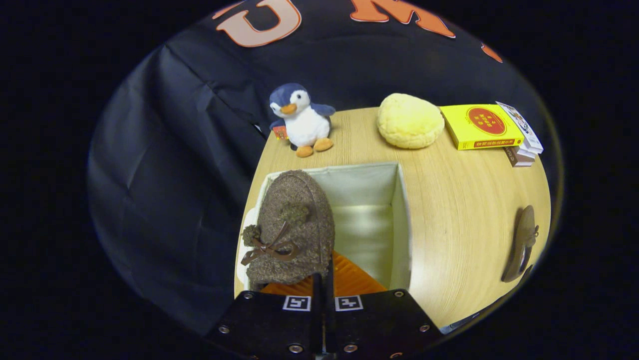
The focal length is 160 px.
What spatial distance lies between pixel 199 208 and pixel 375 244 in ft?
2.255

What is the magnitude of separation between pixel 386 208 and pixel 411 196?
0.073m

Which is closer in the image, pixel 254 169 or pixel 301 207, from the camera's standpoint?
pixel 301 207

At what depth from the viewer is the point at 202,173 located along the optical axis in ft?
1.970

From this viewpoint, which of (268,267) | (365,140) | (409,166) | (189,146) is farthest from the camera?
(189,146)

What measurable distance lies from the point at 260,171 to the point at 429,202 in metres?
0.488

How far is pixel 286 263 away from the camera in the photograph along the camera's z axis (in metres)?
0.102

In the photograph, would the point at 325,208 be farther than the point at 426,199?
No

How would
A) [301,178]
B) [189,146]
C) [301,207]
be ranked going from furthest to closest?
[189,146], [301,178], [301,207]

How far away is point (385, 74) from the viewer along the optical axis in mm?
394

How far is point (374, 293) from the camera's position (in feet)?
0.217

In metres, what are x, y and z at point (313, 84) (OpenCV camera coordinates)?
(-0.044, -0.440, 0.502)

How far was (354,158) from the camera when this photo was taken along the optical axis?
410 mm

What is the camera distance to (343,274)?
98 mm

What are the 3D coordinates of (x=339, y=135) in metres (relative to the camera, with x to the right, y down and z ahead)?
(0.042, -0.172, 0.461)

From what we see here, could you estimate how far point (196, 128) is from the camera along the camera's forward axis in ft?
1.753

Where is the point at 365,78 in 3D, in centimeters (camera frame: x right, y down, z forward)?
(13.9, -42.4, 43.0)

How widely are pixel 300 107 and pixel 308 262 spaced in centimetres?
36.5

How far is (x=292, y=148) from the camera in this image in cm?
48.5

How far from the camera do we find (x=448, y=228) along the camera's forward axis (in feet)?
0.854

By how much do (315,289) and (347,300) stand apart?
25 millimetres

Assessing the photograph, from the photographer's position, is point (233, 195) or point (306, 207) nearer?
point (306, 207)

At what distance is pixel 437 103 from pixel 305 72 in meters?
0.502
